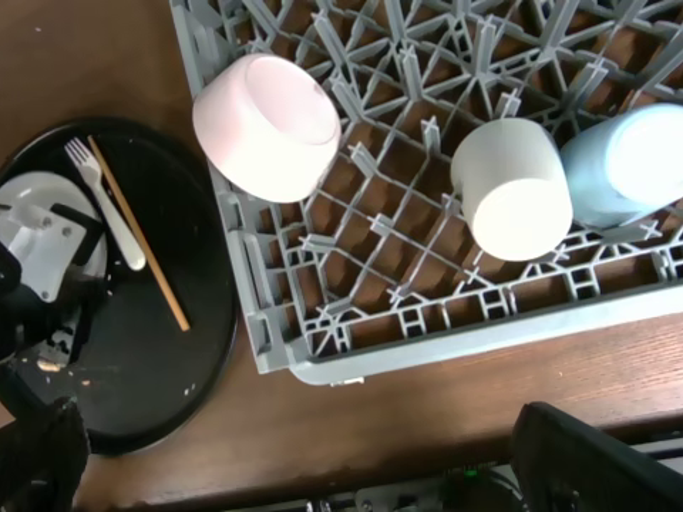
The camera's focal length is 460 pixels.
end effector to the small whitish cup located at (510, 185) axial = 19 cm
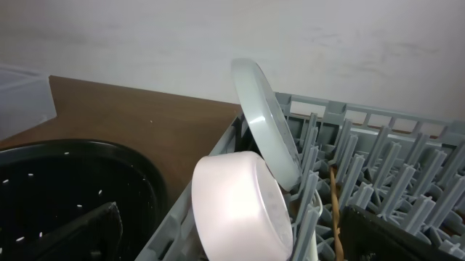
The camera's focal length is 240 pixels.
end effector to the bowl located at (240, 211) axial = 6 cm
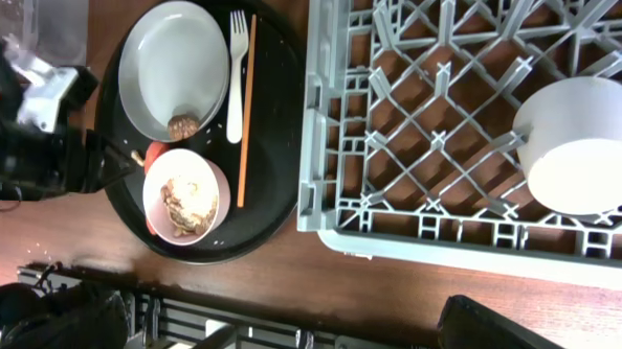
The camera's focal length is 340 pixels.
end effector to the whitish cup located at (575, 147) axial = 13 cm
